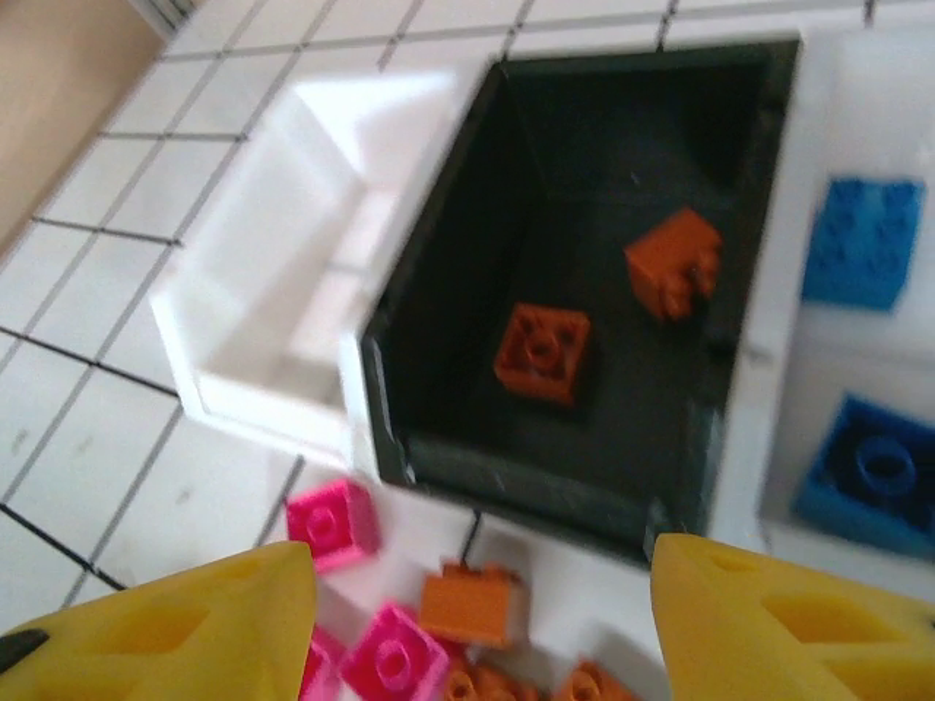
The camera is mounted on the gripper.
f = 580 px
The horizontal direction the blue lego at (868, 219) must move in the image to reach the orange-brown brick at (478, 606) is left.
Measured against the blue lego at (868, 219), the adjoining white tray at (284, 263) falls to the left in the image.
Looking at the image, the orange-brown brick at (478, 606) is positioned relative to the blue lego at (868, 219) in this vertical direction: down.
